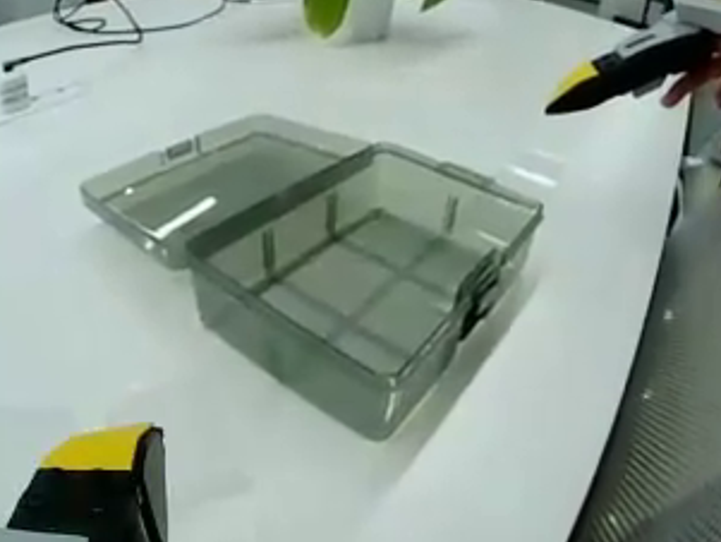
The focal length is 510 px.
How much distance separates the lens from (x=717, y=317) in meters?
0.227

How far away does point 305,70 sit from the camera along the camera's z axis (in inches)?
23.20

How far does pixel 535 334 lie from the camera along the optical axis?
0.260 meters

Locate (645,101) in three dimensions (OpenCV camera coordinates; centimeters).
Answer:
(44.6, -26.3, 67.4)

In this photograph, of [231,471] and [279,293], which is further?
[279,293]

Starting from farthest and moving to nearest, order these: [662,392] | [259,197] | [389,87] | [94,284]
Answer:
[389,87] > [259,197] > [94,284] > [662,392]

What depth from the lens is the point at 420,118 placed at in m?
0.494

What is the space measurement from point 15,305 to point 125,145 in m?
0.202

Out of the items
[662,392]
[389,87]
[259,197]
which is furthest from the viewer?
[389,87]

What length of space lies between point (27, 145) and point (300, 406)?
368mm

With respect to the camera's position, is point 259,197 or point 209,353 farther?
point 259,197

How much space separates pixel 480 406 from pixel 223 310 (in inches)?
4.83

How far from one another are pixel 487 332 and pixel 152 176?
9.04 inches

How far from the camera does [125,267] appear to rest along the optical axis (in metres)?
0.276

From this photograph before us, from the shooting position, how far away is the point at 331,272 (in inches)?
11.35

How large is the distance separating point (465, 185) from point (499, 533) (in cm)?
20.0

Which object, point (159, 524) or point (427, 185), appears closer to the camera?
point (159, 524)

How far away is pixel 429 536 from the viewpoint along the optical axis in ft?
0.562

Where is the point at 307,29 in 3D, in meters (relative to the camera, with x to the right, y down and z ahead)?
(-0.099, -0.394, 0.770)

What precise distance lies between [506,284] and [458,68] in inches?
19.44

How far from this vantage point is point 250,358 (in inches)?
9.13

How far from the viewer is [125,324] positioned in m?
0.242

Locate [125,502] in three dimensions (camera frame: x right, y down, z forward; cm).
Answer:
(-4.4, 4.2, 7.8)
